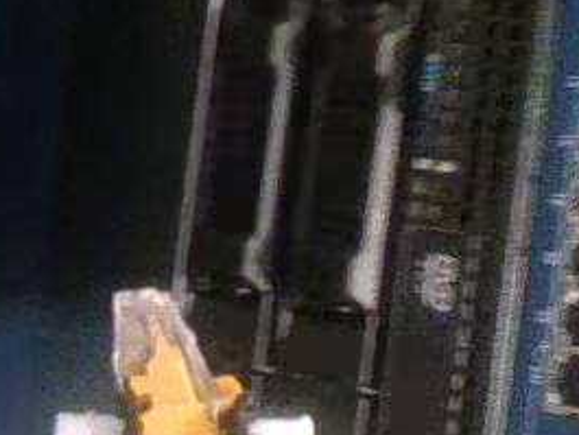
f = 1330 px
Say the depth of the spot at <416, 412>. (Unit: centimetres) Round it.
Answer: Close to 32 centimetres.
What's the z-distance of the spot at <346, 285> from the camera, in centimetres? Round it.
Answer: That's 33 centimetres.
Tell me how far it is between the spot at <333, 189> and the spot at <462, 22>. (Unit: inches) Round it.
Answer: Best guess: 2 inches.
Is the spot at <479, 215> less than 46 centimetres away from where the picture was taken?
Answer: Yes.
